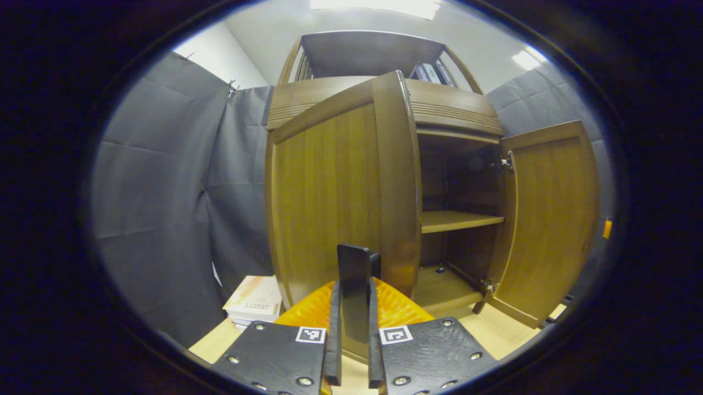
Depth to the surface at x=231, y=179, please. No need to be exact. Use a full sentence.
Along the camera's viewing axis, the surface at x=231, y=179 is 47 centimetres out.
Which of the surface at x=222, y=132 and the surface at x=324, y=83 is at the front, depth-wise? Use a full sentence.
Between the surface at x=222, y=132 and the surface at x=324, y=83, the lens is nearest to the surface at x=324, y=83.
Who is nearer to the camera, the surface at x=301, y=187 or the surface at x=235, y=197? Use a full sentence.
Between the surface at x=301, y=187 and the surface at x=235, y=197, the lens is nearest to the surface at x=301, y=187.
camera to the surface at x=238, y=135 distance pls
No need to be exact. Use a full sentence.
The estimated depth of the surface at x=238, y=135 from the camera is 46 centimetres.
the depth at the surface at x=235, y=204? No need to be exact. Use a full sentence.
The surface at x=235, y=204 appears at a camera distance of 48 centimetres.
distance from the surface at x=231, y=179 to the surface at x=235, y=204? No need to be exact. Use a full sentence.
The surface at x=231, y=179 and the surface at x=235, y=204 are 10 centimetres apart.
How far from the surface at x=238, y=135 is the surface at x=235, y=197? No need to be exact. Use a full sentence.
Taking depth into account, the surface at x=235, y=197 and the surface at x=238, y=135 are 24 centimetres apart.
